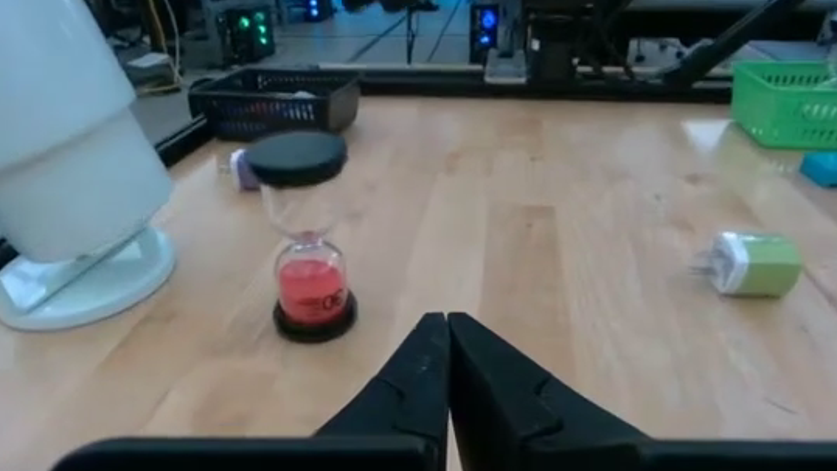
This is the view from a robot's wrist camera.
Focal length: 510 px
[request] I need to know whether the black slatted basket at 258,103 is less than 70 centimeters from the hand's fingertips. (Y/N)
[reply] Y
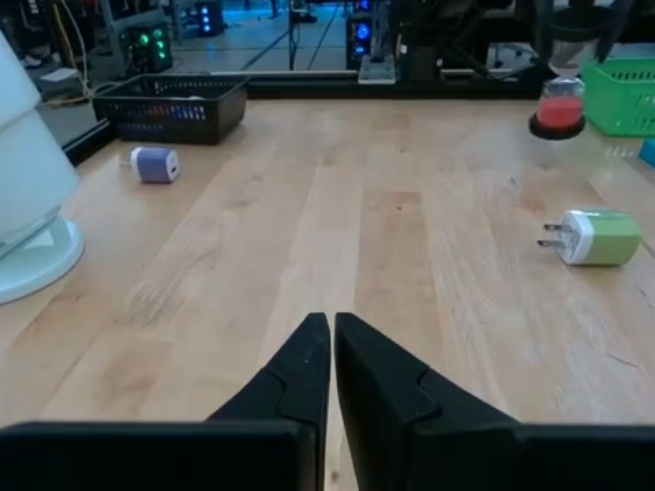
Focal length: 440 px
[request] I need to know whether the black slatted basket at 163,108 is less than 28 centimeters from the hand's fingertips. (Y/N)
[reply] N
